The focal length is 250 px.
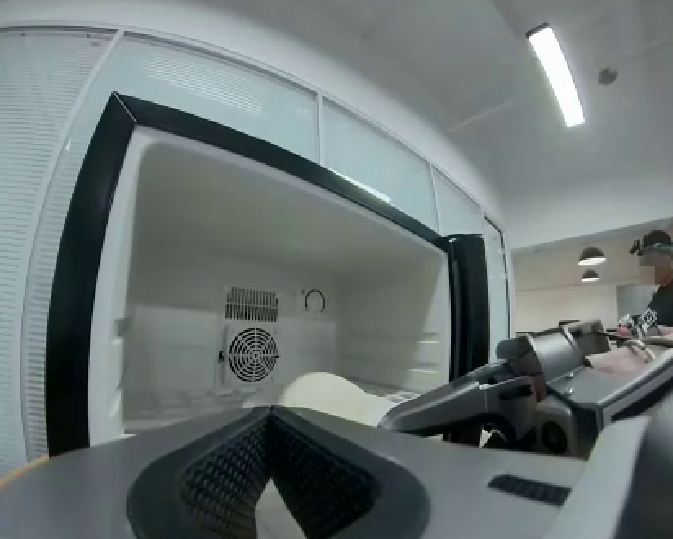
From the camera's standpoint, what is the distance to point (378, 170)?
1499 mm

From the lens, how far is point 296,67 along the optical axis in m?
1.244

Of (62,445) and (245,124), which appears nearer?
(62,445)

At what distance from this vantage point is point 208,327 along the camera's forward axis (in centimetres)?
29.0

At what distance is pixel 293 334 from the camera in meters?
0.386

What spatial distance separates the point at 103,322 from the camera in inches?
2.99

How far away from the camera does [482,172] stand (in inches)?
117.14

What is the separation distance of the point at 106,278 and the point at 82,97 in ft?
3.725

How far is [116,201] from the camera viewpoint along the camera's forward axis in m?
0.087

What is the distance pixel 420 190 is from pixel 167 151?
1900mm

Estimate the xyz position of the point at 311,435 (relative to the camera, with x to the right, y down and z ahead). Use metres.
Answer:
(-0.006, 0.059, 0.078)

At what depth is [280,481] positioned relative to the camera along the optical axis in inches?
3.33

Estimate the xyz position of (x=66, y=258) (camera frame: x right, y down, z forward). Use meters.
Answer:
(-0.115, -0.007, 0.067)

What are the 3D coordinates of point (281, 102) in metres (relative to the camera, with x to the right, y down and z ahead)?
(-0.236, -0.865, 1.125)

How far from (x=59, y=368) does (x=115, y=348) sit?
0.035 metres

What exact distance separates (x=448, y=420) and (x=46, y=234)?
0.984 m

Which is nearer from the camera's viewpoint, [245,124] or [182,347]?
[182,347]

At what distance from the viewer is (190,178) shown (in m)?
0.137

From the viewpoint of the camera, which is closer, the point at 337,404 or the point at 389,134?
the point at 337,404

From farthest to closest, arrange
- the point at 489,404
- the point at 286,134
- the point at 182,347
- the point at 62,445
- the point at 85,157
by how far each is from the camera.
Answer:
1. the point at 286,134
2. the point at 182,347
3. the point at 489,404
4. the point at 85,157
5. the point at 62,445

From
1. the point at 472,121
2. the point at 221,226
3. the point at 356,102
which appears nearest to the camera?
the point at 221,226

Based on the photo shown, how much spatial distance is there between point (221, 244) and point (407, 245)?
21.6 centimetres

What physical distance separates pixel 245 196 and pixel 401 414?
0.624ft
